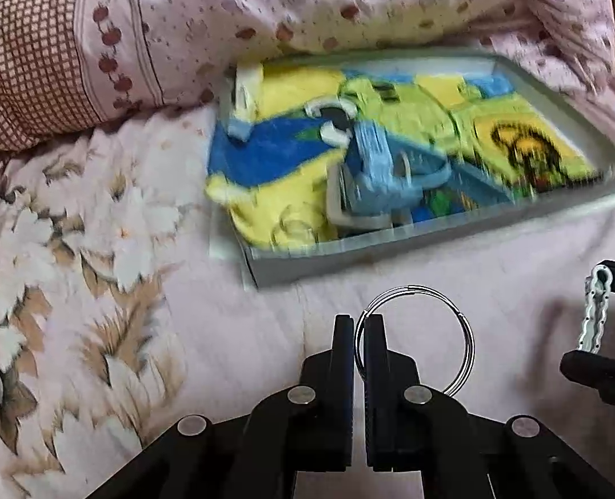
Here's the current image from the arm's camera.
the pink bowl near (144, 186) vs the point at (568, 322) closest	pink bowl not found
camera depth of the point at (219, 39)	26.6 cm
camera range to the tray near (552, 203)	20.1 cm
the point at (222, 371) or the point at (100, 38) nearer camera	the point at (222, 371)
